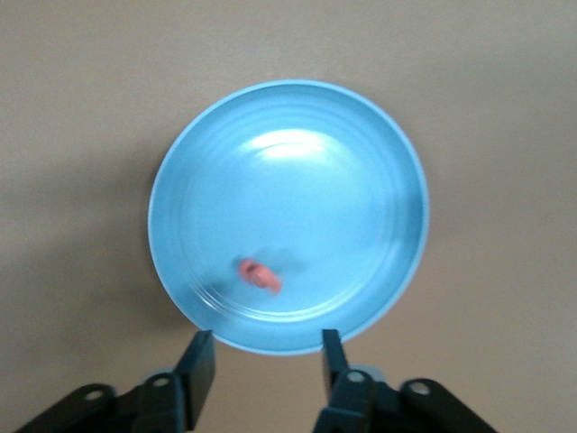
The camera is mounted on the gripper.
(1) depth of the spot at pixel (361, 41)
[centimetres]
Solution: 24.1 cm
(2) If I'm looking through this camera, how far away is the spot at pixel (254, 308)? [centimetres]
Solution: 26.8 cm
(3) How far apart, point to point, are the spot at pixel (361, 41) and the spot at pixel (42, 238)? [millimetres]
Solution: 258 mm
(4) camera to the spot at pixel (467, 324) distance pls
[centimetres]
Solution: 31.5 cm
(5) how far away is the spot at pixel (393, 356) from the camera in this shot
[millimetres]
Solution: 310 mm
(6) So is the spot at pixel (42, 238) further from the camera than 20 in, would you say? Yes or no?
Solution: no
